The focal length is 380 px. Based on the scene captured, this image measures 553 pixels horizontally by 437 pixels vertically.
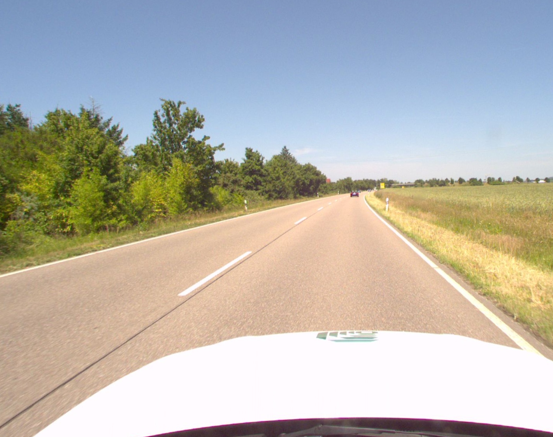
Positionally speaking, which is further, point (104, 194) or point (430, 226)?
point (104, 194)

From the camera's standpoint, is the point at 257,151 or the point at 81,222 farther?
the point at 257,151

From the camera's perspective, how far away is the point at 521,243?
8.63 metres

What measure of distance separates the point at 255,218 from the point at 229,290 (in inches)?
597

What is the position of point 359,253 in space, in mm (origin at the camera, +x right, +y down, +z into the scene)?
(2032, 826, 8936)

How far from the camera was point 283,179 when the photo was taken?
59831 millimetres

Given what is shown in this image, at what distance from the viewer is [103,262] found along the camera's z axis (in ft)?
30.0

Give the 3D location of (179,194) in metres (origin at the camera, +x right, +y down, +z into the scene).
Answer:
(-5.88, -1.57, 25.26)

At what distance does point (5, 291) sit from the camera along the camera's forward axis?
22.5 feet

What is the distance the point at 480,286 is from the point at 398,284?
1.24 m

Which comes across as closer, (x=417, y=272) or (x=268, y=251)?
(x=417, y=272)

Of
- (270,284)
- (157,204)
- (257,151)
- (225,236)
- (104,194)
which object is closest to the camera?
(270,284)

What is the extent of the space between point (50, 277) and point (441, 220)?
14.5 metres

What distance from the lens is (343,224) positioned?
53.4 feet

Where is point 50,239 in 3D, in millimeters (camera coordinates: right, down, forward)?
(-7749, 639, 15019)

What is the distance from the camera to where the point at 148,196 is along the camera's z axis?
24.5 meters

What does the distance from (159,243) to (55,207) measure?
874 centimetres

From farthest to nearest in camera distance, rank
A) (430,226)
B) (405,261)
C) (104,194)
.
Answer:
(104,194) > (430,226) > (405,261)

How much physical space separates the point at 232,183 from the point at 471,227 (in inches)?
1110

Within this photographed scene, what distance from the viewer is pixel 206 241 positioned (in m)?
12.1

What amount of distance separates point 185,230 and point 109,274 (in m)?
8.01

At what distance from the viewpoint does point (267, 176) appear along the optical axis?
4740 centimetres

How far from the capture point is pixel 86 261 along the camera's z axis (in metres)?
9.44
